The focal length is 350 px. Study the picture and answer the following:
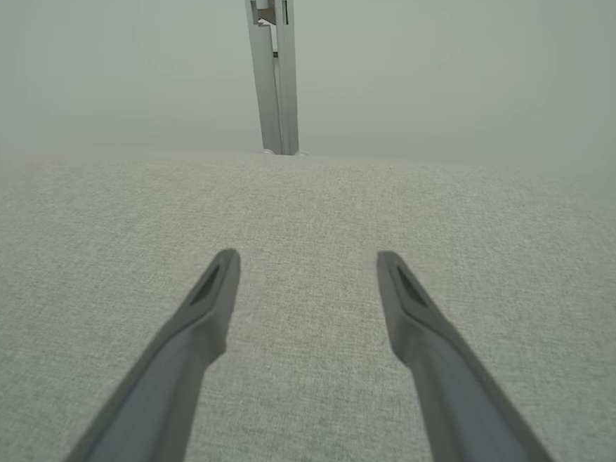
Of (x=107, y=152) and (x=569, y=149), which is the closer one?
(x=107, y=152)

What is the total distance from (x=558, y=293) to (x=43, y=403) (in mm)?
301

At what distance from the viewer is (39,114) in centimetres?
74.6

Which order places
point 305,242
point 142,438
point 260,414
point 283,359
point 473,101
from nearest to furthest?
point 142,438, point 260,414, point 283,359, point 305,242, point 473,101

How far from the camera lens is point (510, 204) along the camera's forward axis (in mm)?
305

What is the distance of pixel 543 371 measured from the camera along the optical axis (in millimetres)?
180

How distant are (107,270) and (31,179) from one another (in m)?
0.219

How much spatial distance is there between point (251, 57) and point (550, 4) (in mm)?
472

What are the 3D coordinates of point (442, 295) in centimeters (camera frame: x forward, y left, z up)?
(21.9, -8.3, -4.0)

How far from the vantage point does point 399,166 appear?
372mm

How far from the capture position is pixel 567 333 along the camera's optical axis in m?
0.198

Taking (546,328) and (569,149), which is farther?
(569,149)

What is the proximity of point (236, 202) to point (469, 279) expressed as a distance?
19.4 centimetres

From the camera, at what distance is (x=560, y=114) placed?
23.54 inches

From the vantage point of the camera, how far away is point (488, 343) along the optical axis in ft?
0.631

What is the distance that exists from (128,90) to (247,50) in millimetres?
269

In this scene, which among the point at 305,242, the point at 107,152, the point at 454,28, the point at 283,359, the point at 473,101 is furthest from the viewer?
the point at 473,101

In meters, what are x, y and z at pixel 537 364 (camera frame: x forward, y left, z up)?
(0.183, -0.120, -0.070)

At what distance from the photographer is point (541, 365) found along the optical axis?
183mm

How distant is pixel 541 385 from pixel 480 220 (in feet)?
0.462

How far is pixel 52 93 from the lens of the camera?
710 millimetres

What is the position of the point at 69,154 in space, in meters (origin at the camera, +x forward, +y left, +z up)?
(0.428, 0.304, 0.097)

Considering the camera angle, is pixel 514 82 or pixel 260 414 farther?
pixel 514 82
